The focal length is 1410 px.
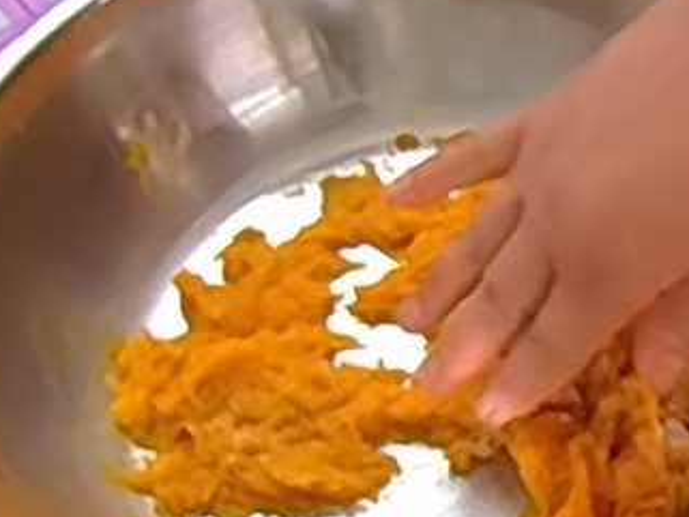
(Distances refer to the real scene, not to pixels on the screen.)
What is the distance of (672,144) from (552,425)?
0.387ft

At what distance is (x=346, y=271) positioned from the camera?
541mm

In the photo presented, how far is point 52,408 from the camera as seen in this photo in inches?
20.17

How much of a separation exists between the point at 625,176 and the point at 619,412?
106 millimetres

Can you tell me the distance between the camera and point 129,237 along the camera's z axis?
0.55 meters

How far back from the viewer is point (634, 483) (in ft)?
1.46

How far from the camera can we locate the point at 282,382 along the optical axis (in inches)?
20.03

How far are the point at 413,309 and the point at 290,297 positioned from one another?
0.276 ft

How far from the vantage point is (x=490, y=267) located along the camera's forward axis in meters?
0.44

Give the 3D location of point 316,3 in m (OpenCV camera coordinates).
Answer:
(-0.009, -0.099, 0.563)

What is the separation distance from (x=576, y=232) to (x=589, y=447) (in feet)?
0.30

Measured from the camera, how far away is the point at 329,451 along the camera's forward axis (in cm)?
49.7

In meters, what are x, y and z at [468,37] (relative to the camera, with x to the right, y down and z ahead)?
(0.045, -0.078, 0.503)

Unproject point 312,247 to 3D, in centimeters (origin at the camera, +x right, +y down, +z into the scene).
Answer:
(-1.1, -0.4, 54.9)

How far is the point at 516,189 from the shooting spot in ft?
1.40

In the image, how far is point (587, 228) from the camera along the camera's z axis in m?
0.40
